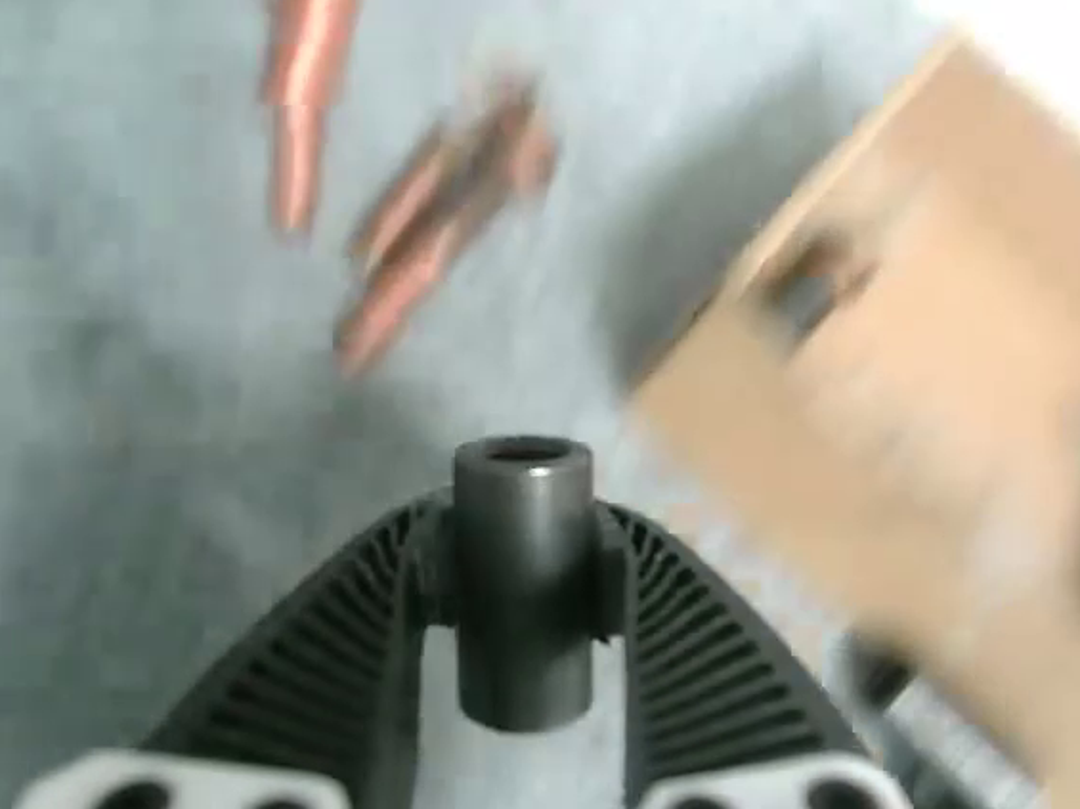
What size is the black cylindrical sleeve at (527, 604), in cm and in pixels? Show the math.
True span: about 3.9 cm
Edge pixels: (523, 438), (531, 730)
Span in pixels = sqrt((531 - 523)^2 + (730 - 438)^2) = 292 px
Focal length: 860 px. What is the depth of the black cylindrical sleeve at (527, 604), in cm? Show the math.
Depth = focal length * true span / span in pixels = 860 * 3.9 / 292 = 11.5 cm
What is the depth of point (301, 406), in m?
0.173
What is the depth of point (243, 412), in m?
0.168
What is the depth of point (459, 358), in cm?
19.5
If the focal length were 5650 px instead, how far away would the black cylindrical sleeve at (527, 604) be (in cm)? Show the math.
Depth = focal length * true span / span in pixels = 5650 * 3.9 / 292 = 75.5 cm
